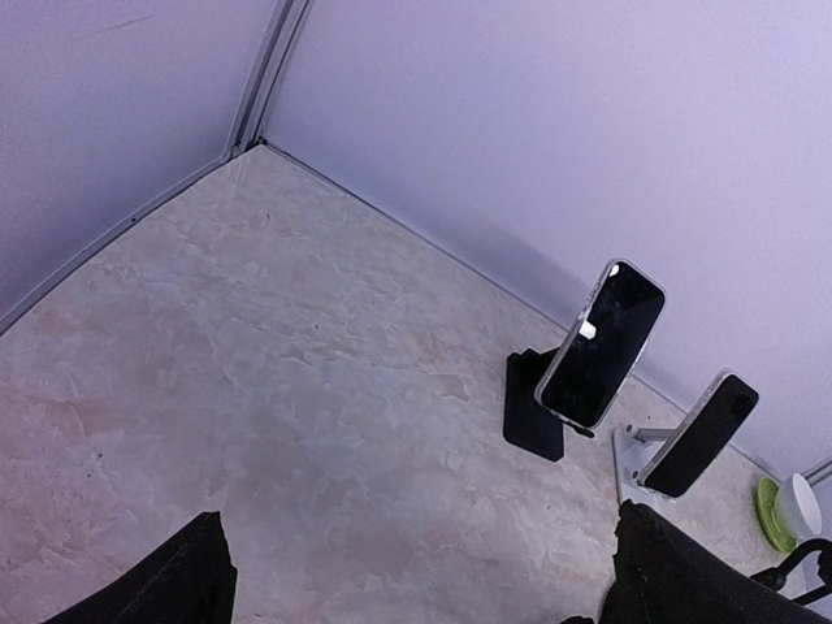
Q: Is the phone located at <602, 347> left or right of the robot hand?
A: right
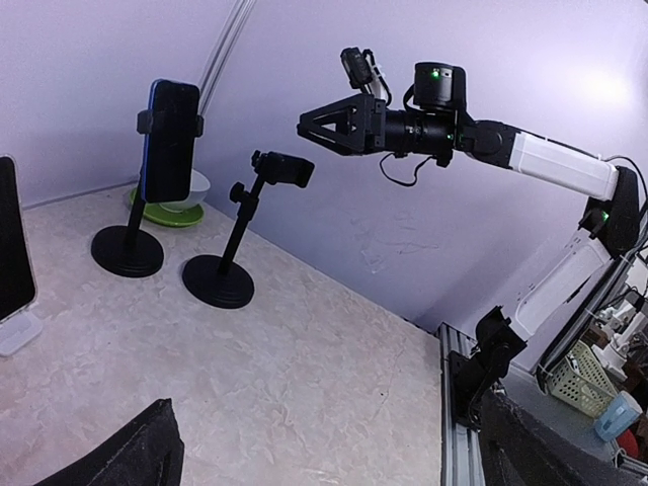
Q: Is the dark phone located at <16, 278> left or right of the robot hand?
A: left
